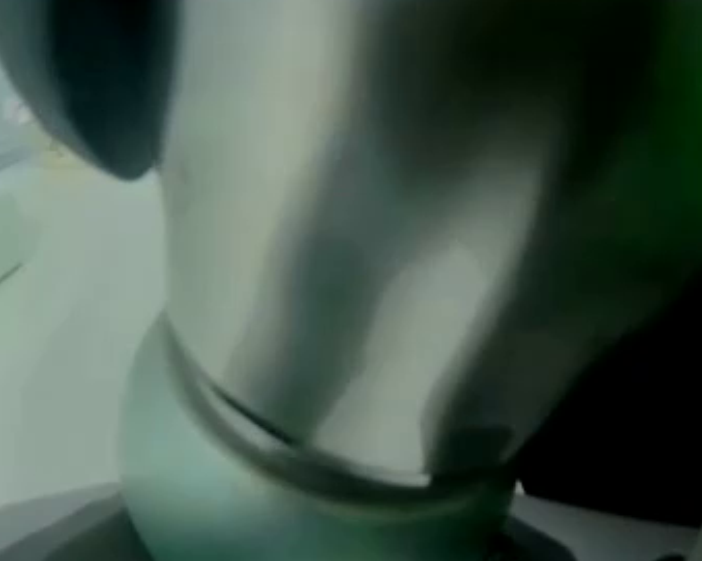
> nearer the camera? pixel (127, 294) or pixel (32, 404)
Pixel (32, 404)
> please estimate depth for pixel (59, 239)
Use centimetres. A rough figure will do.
20 centimetres
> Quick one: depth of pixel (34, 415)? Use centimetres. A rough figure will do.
8 centimetres
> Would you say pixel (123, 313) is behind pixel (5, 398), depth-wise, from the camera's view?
Yep
